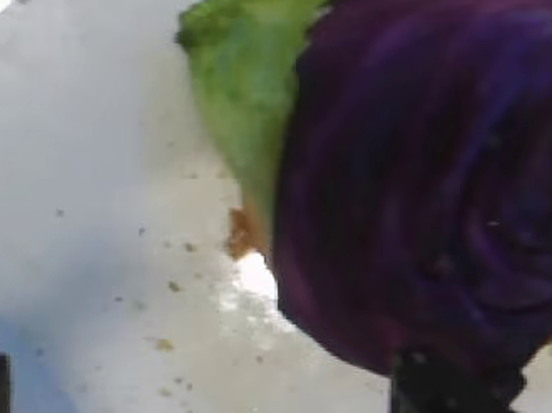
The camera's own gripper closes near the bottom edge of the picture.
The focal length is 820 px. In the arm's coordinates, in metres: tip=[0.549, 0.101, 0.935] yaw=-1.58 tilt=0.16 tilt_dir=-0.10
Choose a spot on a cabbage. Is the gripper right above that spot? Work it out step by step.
Cabbage: at (439, 158)
Where the gripper would land: (189, 249)
Gap right in the picture: about 0.050 m
Gap up in the picture: about 0.030 m
Picture right, in the arm's axes = (cos(yaw), sin(yaw)) = (cos(-1.58), sin(-1.58)) = (-0.009, -1.000)
Picture up, in the arm's axes = (-sin(yaw), cos(yaw)) = (1.000, -0.009)
Move = gap right * picture right + gap up * picture up = 0.050 * (-0.009, -1.000) + 0.030 * (1.000, -0.009) = (0.030, -0.050) m
New position = tip + move = (0.549, 0.101) + (0.030, -0.050) = (0.579, 0.051) m
Distance to move = sqrt(0.030^2 + (-0.050)^2) = 0.058 m
Lined up (within 0.02 m)? 0.058 >= 0.02, so no
